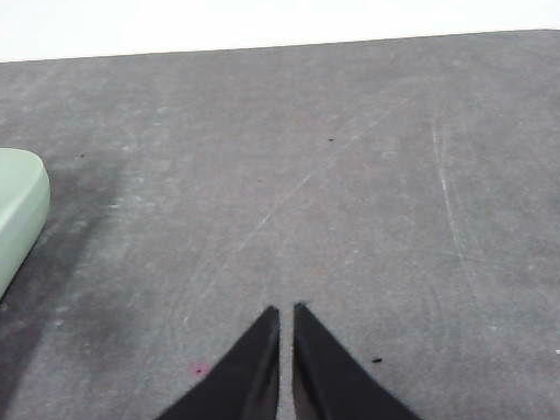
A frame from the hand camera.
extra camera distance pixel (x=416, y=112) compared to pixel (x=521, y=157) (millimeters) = 82
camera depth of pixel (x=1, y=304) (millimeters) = 295
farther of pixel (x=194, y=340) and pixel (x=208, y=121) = pixel (x=208, y=121)
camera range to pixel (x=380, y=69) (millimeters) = 590
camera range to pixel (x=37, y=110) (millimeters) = 533
